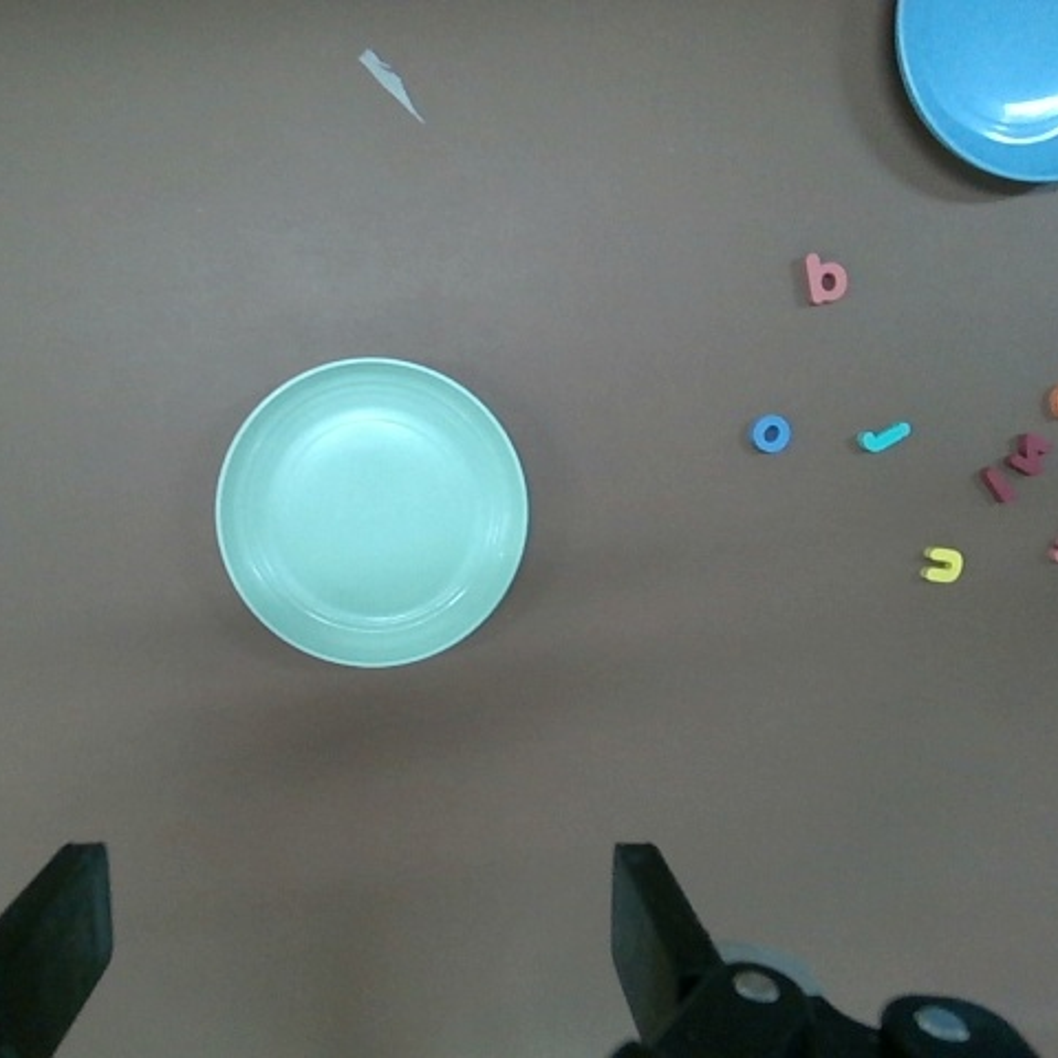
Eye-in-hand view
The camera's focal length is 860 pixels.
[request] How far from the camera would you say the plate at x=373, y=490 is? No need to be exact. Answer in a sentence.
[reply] The camera is 560 millimetres from the plate at x=373, y=490.
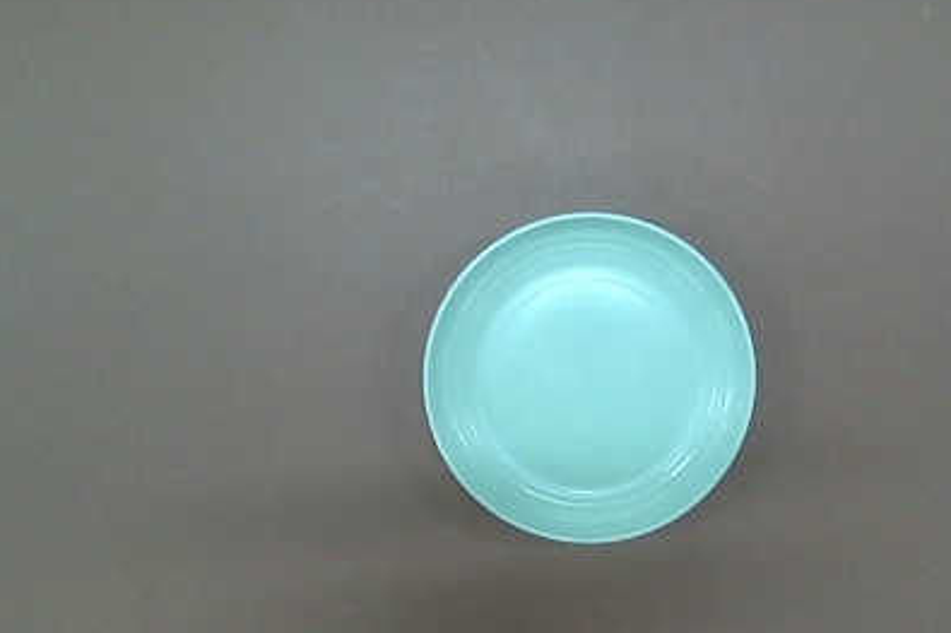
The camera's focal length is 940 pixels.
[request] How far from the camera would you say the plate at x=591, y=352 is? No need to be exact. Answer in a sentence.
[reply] The camera is 573 millimetres from the plate at x=591, y=352.
